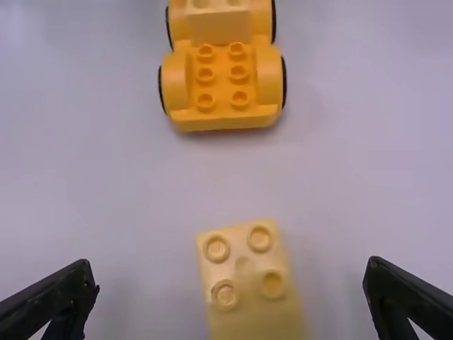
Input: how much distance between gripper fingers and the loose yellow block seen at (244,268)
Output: 0.3 in
